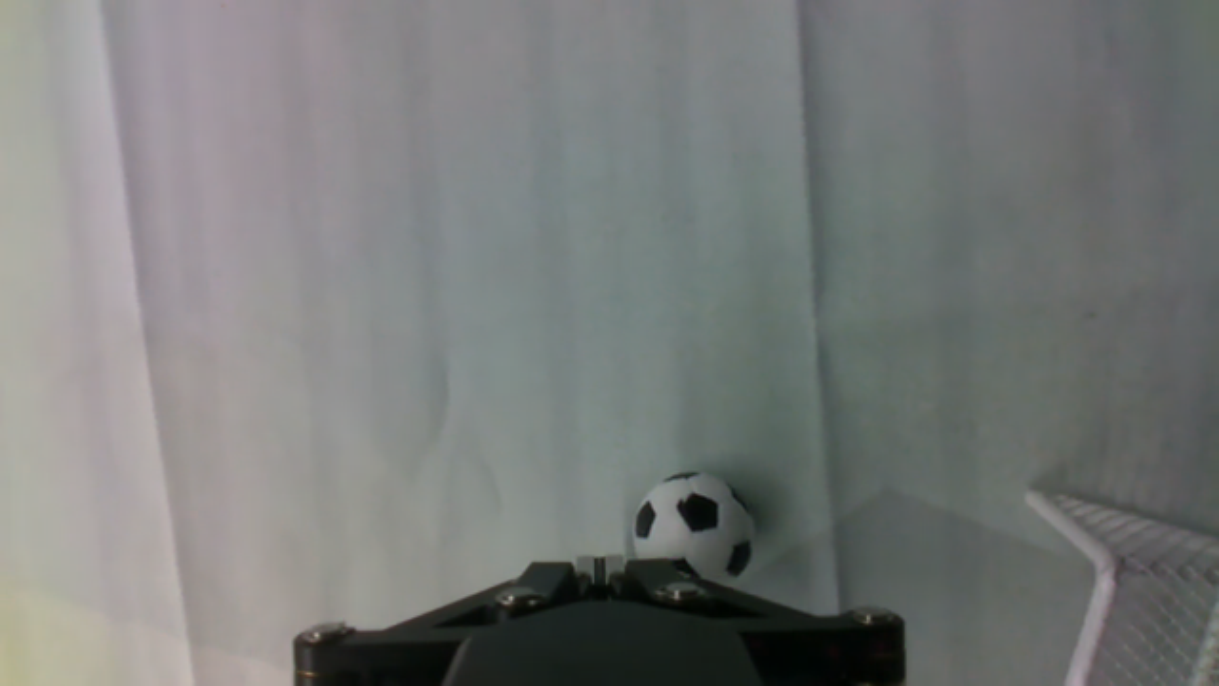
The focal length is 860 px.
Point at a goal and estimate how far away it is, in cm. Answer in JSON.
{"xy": [1149, 637], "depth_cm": 25.1}
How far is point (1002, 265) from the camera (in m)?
0.25
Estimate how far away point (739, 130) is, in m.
0.26
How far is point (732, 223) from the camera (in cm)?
25.8
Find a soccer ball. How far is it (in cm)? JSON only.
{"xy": [692, 517], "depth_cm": 23.8}
